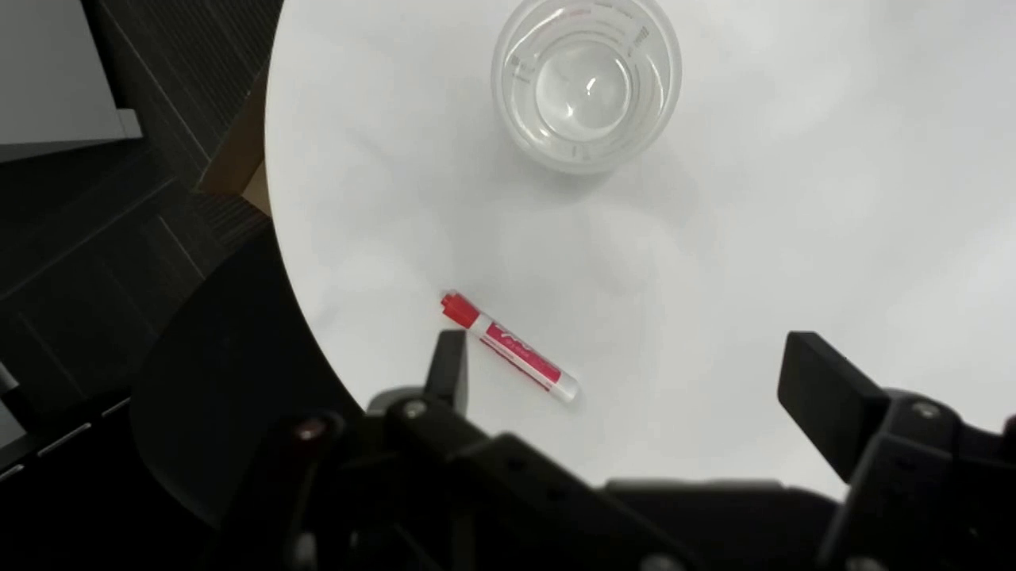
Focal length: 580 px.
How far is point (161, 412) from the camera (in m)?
0.783
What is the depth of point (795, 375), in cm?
15.2
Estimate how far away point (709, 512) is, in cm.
9.0
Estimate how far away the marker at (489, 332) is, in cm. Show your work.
Physical size ≈ 12.2 cm
Endpoints: (442, 298), (575, 395)
Size in pixels = √((575 - 442)² + (395 - 298)²) = 165 px
Distance = focal length · physical size / size in pixels = 580 · 12.2 / 165 = 42.9 cm
